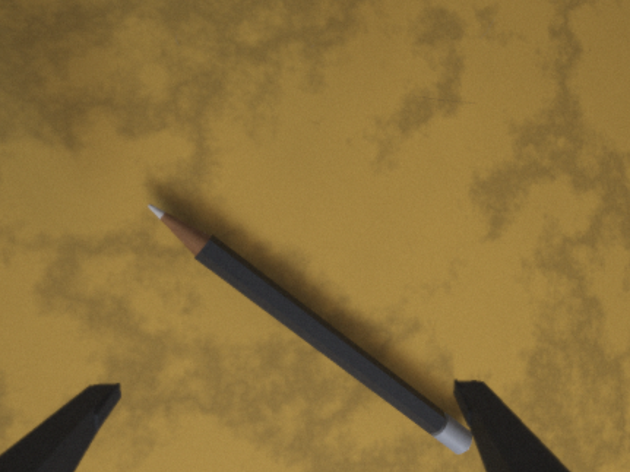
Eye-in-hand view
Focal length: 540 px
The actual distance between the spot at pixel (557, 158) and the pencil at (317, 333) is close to 13.4 cm.
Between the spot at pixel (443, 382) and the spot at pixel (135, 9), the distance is 17.8 cm.
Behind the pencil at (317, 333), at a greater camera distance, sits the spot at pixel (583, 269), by 4.6 cm.
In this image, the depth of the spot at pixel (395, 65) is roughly 21.6 cm.
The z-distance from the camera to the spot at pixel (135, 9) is 18.8 cm.
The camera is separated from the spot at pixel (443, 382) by 21.3 cm.
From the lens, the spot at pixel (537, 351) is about 22.6 cm away.
